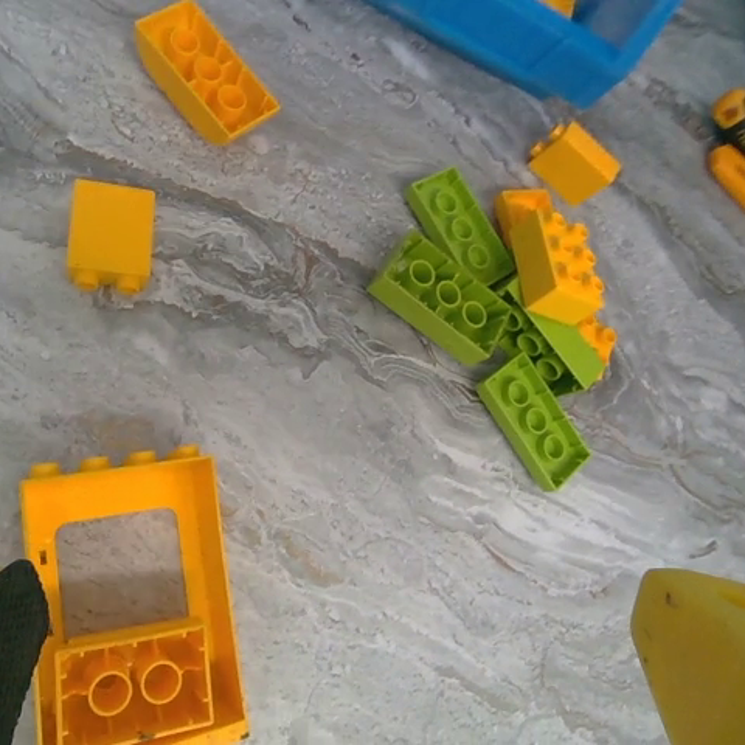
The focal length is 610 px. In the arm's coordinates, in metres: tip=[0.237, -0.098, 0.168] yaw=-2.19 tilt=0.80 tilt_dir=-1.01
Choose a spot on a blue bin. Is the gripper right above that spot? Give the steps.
Blue bin: at (573, 58)
Spot straight below the gripper: (183, 568)
Error right in the picture ≈ 0.181 m
Error up in the picture ≈ 0.259 m
Picture right, in the arm's axes = (cos(yaw), sin(yaw)) = (cos(-2.19), sin(-2.19)) = (-0.580, -0.814)
Picture up, in the arm's axes = (-sin(yaw), cos(yaw)) = (0.814, -0.580)
Move = error right · picture right + error up · picture up = 0.181 · (-0.580, -0.814) + 0.259 · (0.814, -0.580) = (0.106, -0.298) m
New position = tip + move = (0.237, -0.098) + (0.106, -0.298) = (0.343, -0.396) m
Distance to move = √(0.106² + (-0.298)²) = 0.316 m
Lined up (within 0.02 m)? 0.316 ≥ 0.02, so no
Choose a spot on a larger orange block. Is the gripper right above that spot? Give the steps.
Larger orange block: at (159, 682)
Spot straight below the gripper: (183, 568)
Error right in the picture ≈ -0.008 m
Error up in the picture ≈ -0.035 m
Picture right, in the arm's axes = (cos(yaw), sin(yaw)) = (cos(-2.19), sin(-2.19)) = (-0.580, -0.814)
Picture up, in the arm's axes = (-sin(yaw), cos(yaw)) = (0.814, -0.580)
Move = error right · picture right + error up · picture up = -0.008 · (-0.580, -0.814) + (-0.035) · (0.814, -0.580) = (-0.024, 0.027) m
New position = tip + move = (0.237, -0.098) + (-0.024, 0.027) = (0.213, -0.071) m
Distance to move = √((-0.024)² + 0.027²) = 0.036 m
Lined up (within 0.02 m)? 0.036 ≥ 0.02, so no
